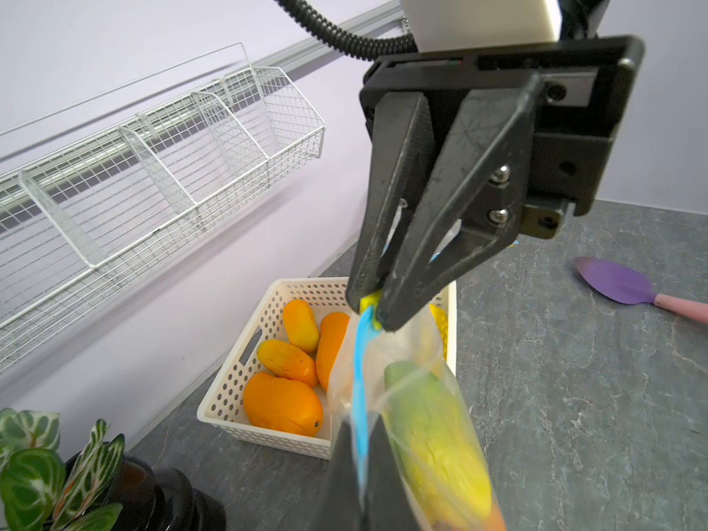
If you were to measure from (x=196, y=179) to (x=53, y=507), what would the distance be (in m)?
0.415

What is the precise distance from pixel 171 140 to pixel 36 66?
148mm

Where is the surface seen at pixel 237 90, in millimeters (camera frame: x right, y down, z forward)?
(-189, -266, 483)

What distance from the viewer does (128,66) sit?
397 millimetres

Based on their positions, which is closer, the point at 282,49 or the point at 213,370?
the point at 282,49

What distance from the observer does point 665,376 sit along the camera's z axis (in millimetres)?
362

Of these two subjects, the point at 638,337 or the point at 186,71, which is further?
the point at 186,71

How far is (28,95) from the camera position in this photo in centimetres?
34.4

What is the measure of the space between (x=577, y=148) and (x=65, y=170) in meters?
0.522

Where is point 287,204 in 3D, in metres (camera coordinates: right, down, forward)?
(-0.142, -0.123, 0.640)

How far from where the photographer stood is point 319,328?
56.2 centimetres

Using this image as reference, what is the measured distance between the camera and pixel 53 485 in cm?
20.4

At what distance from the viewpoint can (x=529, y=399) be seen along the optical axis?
38.7cm

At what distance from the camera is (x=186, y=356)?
570 mm

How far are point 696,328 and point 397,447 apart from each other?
52.4cm

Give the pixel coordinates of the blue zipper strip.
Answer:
[359,395]

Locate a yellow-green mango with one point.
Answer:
(432,436)

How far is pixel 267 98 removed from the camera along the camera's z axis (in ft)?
1.749

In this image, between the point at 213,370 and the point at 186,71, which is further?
the point at 213,370
